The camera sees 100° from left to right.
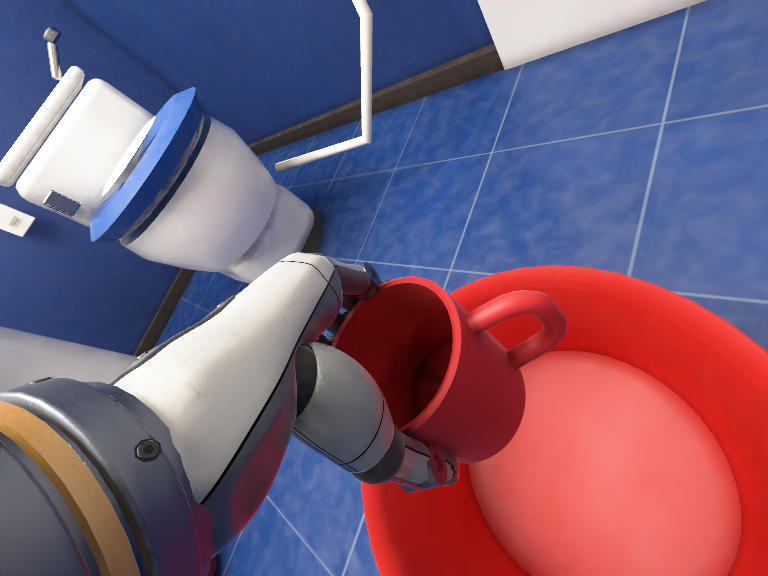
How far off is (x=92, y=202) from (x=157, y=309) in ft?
3.13

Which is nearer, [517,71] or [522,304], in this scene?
[522,304]

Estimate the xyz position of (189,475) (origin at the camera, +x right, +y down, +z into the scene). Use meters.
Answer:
(-0.037, 0.035, 0.061)

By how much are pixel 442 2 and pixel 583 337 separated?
0.89m

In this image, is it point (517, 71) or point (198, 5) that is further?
point (198, 5)

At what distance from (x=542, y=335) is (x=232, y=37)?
5.002 ft

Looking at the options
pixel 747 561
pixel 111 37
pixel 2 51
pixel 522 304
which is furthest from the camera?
pixel 111 37

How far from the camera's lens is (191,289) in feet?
5.55

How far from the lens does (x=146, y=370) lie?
0.239ft

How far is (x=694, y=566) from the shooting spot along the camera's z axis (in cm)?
35.6

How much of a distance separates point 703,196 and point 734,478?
1.274ft

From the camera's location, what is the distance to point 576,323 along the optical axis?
410 mm

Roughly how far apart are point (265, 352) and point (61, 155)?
1.16 metres

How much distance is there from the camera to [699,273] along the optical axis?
0.46 meters

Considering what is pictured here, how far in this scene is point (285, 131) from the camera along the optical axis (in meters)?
1.61

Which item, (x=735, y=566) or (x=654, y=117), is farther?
(x=654, y=117)

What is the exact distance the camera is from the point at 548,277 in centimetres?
34.0

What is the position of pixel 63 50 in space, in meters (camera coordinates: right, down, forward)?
(-1.328, -0.984, 1.345)

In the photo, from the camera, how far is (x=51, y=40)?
834 millimetres

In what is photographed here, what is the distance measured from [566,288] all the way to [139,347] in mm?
1947

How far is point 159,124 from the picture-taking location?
0.91 m

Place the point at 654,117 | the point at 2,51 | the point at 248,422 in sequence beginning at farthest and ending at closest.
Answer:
the point at 2,51, the point at 654,117, the point at 248,422

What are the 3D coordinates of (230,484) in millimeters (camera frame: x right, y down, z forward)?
(-31, 40, 66)
